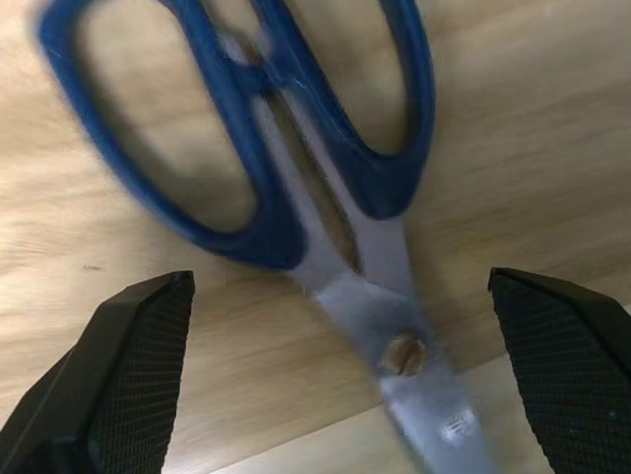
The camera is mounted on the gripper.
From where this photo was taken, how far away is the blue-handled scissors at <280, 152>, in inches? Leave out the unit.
4.5
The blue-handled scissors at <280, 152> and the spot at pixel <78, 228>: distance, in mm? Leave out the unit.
49
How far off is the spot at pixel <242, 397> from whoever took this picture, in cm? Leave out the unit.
11.7
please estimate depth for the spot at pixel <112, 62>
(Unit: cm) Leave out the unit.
11.0
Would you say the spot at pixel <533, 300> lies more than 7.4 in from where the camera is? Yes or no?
No
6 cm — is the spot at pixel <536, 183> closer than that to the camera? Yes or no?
No
